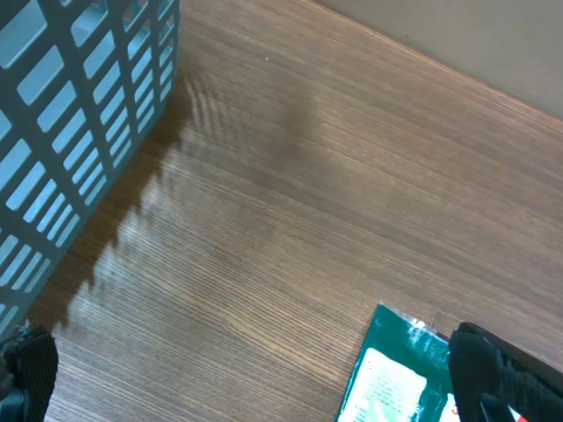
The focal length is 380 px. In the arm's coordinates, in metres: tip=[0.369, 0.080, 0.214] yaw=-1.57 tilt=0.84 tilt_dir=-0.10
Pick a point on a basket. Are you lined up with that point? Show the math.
Basket: pixel (26, 82)
Spot straight below the gripper: (220, 357)
Gap right in the image ~ -0.091 m
Gap up in the image ~ 0.103 m
Image right, in the arm's axes = (cos(yaw), sin(yaw)) = (cos(-1.57), sin(-1.57)) = (0.001, -1.000)
Image up, in the arm's axes = (-sin(yaw), cos(yaw)) = (1.000, 0.001)
Move = gap right * image right + gap up * image up = -0.091 * (0.001, -1.000) + 0.103 * (1.000, 0.001) = (0.103, 0.091) m
Goal = tip + move = (0.369, 0.080) + (0.103, 0.091) = (0.472, 0.171) m
Length of the move = sqrt(0.103**2 + 0.091**2) = 0.137 m
Lined up (within 0.02 m)? 0.137 >= 0.02, so no
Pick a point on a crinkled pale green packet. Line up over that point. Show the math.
Crinkled pale green packet: pixel (399, 390)
Spot straight below the gripper: (220, 357)
Gap right in the image ~ 0.145 m
Gap up in the image ~ -0.024 m
Image right, in the arm's axes = (cos(yaw), sin(yaw)) = (cos(-1.57), sin(-1.57)) = (0.001, -1.000)
Image up, in the arm's axes = (-sin(yaw), cos(yaw)) = (1.000, 0.001)
Move = gap right * image right + gap up * image up = 0.145 * (0.001, -1.000) + (-0.024) * (1.000, 0.001) = (-0.024, -0.145) m
Goal = tip + move = (0.369, 0.080) + (-0.024, -0.145) = (0.345, -0.065) m
Length of the move = sqrt((-0.024)**2 + (-0.145)**2) = 0.147 m
Lined up before moving (within 0.02 m)? 0.147 >= 0.02, so no
